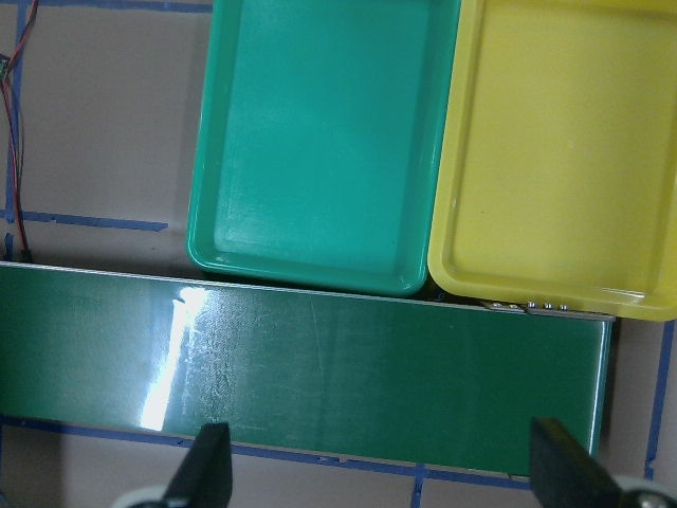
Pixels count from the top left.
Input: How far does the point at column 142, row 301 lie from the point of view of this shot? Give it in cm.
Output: ~47.1 cm
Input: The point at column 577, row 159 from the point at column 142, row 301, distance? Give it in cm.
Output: ~45.8 cm
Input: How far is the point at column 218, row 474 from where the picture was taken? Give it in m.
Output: ~0.132 m
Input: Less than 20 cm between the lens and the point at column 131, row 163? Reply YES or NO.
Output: NO
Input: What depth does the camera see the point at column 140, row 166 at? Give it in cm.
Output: ~54.4 cm
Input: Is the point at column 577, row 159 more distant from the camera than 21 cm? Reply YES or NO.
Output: YES
